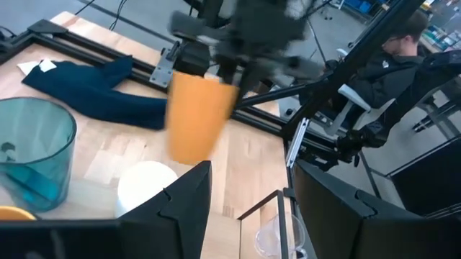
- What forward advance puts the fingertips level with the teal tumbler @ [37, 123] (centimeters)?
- Approximately 17.2cm.
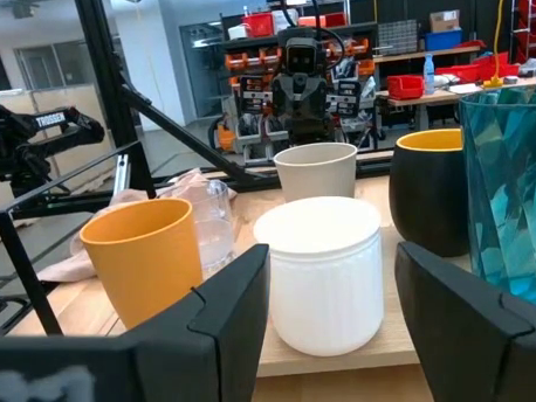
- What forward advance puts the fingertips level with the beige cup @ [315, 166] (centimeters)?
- Approximately 22.6cm.
